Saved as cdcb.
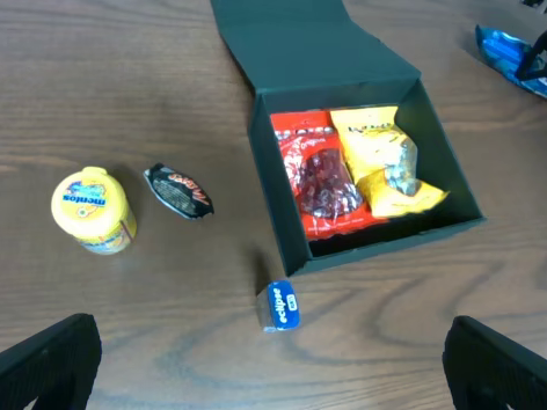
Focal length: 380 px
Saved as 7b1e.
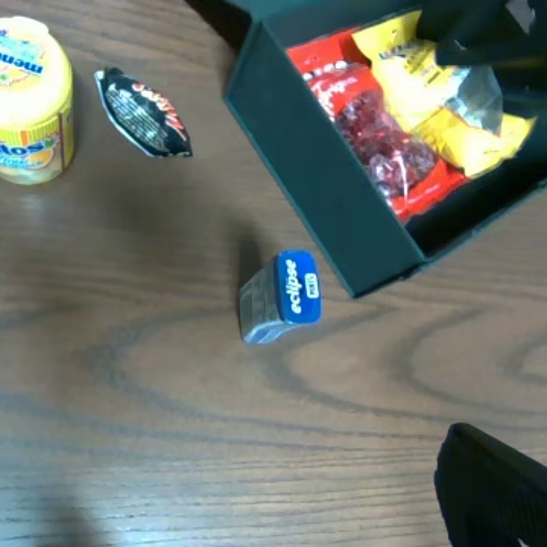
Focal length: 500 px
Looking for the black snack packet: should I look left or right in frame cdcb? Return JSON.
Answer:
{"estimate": "left"}
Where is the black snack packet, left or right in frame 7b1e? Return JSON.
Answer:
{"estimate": "left"}
